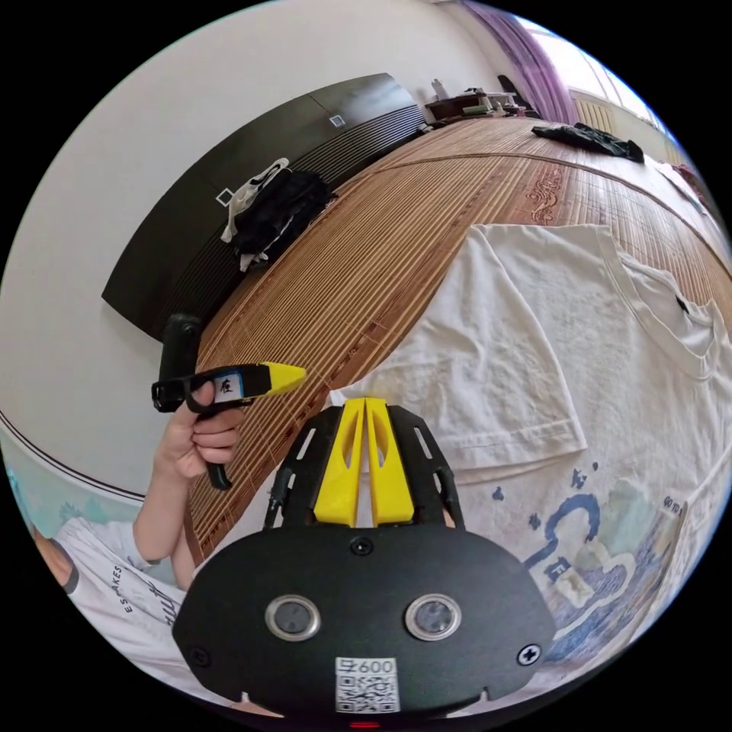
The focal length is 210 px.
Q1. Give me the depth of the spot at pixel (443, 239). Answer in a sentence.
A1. The depth of the spot at pixel (443, 239) is 24.4 centimetres.

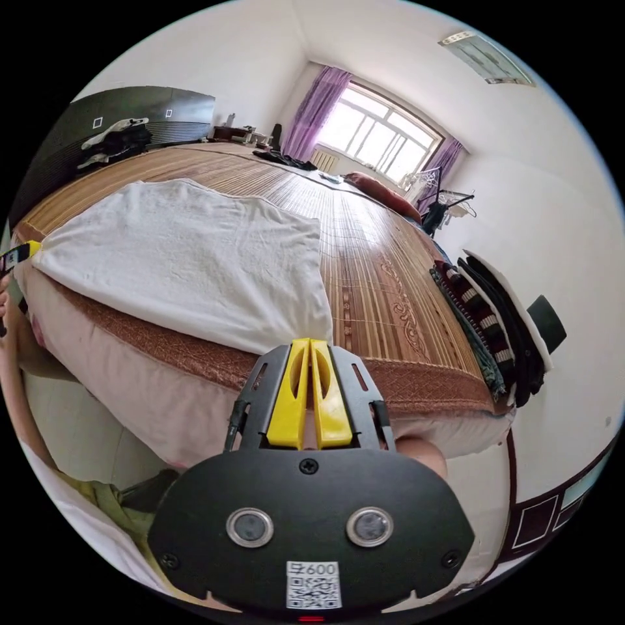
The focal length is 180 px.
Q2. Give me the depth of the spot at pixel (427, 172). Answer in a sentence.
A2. The depth of the spot at pixel (427, 172) is 214.5 centimetres.

